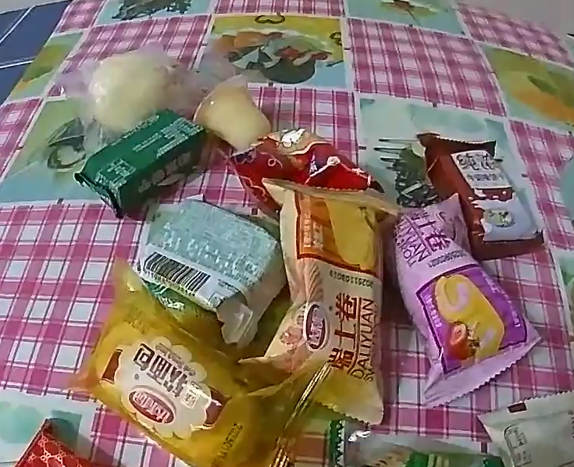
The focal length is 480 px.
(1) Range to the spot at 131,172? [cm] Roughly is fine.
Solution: roughly 26 cm
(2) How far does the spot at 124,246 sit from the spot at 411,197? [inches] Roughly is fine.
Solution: roughly 7 in
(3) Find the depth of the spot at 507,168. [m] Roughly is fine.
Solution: roughly 0.32 m
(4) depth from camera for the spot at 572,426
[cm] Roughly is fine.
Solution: roughly 18 cm
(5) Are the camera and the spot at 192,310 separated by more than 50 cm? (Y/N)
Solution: N
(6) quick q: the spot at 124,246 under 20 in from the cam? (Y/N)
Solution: Y
